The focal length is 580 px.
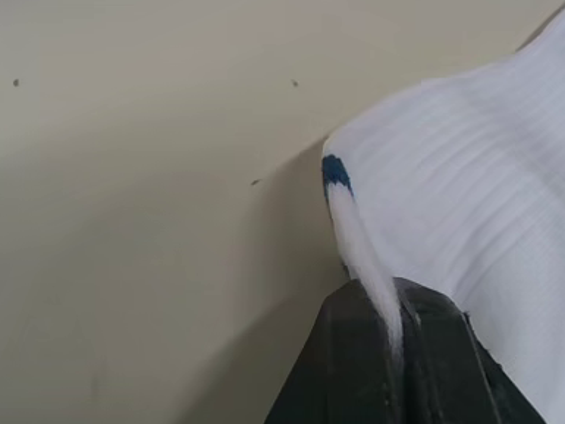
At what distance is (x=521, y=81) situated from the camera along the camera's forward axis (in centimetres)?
15.4

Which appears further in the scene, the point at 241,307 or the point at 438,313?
the point at 241,307

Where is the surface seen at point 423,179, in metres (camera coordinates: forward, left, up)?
(0.115, -0.028, 0.007)

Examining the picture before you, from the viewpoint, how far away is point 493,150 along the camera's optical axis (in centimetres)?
12.6

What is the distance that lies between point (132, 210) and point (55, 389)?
33 mm

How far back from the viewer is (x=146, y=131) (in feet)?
0.380

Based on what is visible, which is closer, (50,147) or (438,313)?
(438,313)

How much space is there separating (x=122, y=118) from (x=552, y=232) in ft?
0.300

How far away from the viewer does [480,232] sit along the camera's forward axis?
11.2 cm

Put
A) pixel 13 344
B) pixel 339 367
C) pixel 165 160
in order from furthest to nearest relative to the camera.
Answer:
pixel 165 160 > pixel 13 344 > pixel 339 367

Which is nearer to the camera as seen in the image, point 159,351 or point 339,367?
point 339,367

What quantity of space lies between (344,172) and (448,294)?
3.0 cm

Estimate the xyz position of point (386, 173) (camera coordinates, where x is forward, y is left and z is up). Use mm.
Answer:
(114, -21, 8)

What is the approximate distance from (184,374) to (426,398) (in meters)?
0.047

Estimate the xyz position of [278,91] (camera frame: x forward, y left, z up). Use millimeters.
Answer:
(130, 1, 26)

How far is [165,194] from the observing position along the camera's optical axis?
11.0 centimetres

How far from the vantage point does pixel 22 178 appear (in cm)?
10.4

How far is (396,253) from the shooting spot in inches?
4.20

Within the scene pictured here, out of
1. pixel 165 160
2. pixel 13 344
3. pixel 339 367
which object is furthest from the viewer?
pixel 165 160

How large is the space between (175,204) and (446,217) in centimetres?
5.2

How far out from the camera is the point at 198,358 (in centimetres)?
9.8

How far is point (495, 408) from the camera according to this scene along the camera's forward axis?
0.061m

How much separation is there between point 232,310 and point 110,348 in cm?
2.1
